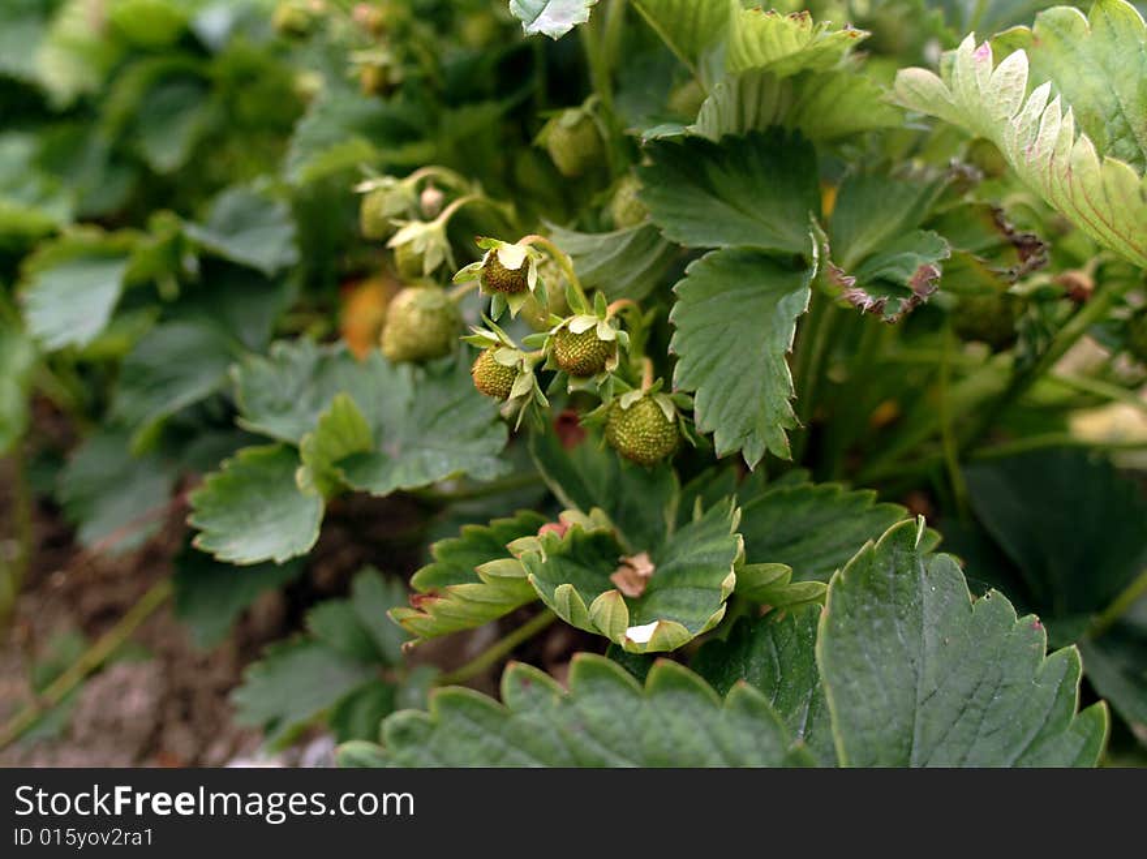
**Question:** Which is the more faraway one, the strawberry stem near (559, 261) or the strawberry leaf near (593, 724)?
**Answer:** strawberry stem

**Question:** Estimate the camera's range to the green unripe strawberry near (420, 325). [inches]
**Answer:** 14.6

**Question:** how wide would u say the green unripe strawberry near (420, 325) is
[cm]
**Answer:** 1.8

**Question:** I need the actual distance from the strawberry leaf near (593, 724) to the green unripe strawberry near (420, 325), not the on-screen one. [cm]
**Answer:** 12.1

